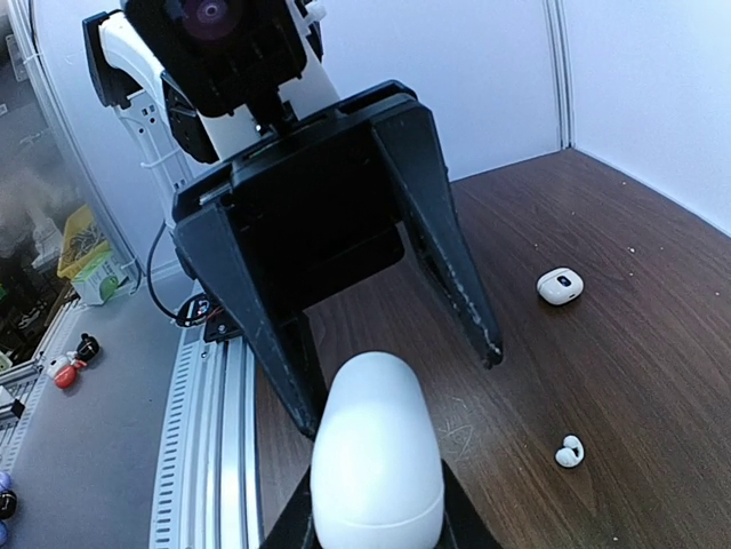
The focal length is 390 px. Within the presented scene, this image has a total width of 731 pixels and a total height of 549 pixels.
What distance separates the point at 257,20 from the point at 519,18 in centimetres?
80.3

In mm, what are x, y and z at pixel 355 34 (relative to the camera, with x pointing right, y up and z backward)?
(-28, 428, -611)

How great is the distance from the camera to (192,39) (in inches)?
3.05

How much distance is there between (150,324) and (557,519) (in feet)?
2.142

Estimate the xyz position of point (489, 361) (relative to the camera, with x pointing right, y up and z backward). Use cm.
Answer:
(3.0, -2.3, -9.4)

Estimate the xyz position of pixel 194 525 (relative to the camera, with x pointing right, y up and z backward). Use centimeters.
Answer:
(-17.2, -24.7, -29.5)

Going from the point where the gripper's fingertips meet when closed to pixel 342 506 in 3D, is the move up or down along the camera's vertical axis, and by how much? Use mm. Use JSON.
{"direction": "up", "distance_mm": 18}

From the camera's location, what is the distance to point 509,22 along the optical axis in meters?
0.648

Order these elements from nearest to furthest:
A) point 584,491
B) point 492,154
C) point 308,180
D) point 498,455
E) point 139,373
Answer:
point 308,180 → point 584,491 → point 498,455 → point 139,373 → point 492,154

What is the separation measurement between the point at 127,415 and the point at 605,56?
100.0 centimetres

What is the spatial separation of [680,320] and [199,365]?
60.8 cm

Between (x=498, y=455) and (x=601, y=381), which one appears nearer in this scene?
(x=498, y=455)

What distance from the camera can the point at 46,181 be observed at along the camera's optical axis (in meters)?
0.891

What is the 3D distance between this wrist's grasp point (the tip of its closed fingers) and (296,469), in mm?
289

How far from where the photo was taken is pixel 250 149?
0.436ft

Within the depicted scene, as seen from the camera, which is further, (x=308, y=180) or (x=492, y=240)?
(x=492, y=240)

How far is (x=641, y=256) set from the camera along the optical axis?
17.24 inches

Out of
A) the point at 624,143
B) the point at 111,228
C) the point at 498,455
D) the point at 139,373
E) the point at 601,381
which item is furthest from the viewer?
the point at 111,228

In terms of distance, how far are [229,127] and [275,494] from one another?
32.4 centimetres

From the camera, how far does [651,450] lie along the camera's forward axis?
25.0 centimetres

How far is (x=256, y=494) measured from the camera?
0.319m

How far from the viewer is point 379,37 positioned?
62.2cm

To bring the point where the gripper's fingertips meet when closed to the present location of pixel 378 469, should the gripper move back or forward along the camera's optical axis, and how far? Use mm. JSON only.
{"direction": "back", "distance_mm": 37}

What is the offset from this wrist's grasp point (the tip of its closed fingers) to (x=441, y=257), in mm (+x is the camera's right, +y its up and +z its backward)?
(16, 58, -7)

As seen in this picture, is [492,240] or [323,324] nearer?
[323,324]

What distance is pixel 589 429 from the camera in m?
0.290

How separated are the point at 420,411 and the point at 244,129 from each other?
11.3cm
